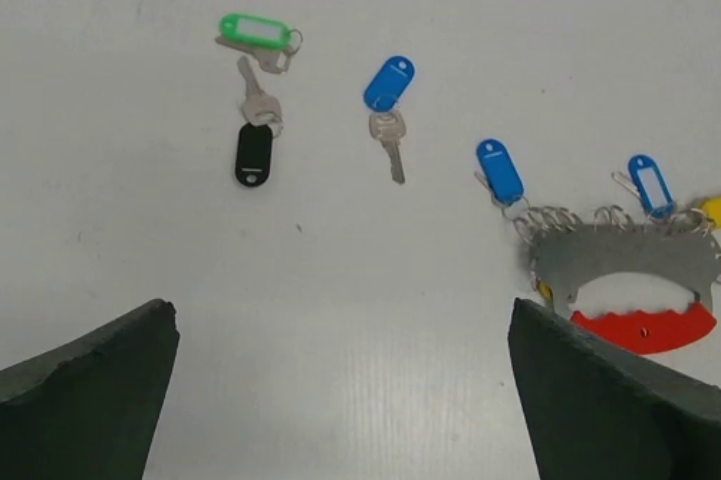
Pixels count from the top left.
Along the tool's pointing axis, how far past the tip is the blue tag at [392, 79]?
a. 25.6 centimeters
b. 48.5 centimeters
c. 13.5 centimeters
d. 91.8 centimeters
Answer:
a
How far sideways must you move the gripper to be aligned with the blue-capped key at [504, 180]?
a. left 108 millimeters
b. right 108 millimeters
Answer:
b
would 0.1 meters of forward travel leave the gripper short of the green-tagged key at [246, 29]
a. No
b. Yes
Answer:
b
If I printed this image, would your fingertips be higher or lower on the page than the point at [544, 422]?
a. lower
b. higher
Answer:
b
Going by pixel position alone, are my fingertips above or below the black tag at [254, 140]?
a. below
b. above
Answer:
a
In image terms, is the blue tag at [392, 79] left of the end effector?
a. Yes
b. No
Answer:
b
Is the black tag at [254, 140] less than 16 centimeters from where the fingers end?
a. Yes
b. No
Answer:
b
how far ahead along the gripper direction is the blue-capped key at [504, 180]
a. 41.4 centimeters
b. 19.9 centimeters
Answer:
b
